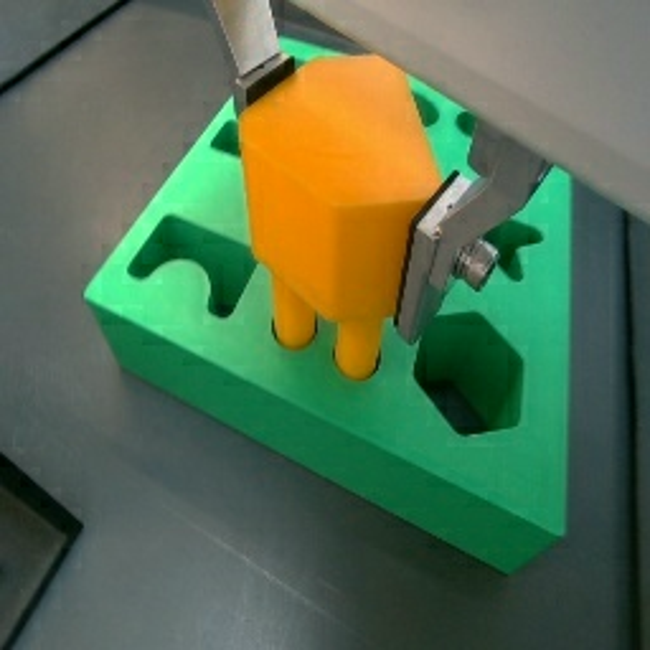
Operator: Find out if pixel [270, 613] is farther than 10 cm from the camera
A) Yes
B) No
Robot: A)
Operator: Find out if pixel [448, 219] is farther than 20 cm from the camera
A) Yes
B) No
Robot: B)
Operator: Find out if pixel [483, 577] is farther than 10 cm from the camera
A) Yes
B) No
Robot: A)
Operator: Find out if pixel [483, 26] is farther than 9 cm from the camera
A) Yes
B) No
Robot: B)
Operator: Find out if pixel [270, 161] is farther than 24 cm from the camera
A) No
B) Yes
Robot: A)
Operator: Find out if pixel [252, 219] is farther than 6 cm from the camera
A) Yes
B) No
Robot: A)
